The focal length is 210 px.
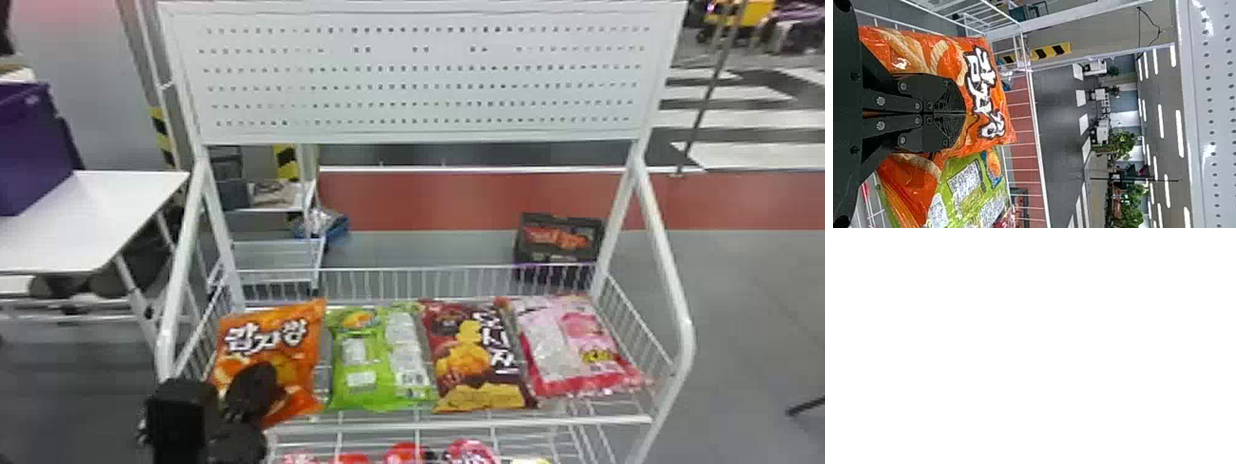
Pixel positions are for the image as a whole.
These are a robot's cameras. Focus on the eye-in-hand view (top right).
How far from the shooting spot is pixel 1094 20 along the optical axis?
1886 mm

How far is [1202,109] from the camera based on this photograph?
0.299 m

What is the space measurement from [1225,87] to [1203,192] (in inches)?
6.23

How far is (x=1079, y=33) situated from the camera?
6.391 ft

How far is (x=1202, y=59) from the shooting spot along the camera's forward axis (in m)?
0.292

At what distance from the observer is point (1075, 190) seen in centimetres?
565.5

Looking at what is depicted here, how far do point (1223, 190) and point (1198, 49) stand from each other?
0.212 metres

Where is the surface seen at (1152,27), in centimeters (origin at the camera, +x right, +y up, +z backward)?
(100.2, 72.3, -173.0)

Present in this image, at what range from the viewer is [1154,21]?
1.711m

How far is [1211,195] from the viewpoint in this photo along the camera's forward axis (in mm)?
308

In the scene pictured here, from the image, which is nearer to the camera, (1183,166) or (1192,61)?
(1192,61)

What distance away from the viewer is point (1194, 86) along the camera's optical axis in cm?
29.9

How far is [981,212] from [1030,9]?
167.4 centimetres

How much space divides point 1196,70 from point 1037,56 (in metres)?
1.986

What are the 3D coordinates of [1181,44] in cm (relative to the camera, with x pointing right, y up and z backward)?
(21.4, 9.9, -29.7)

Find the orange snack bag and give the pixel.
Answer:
(1002,101)

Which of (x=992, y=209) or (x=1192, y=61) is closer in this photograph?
(x=1192, y=61)

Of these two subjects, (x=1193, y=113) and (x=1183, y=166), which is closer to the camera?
(x=1193, y=113)
